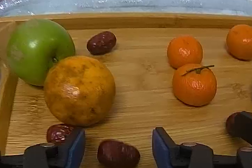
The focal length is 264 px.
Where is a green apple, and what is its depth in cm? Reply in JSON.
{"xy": [38, 51], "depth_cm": 20.0}
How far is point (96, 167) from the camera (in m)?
0.174
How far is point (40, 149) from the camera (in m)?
0.097
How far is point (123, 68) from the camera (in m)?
0.259
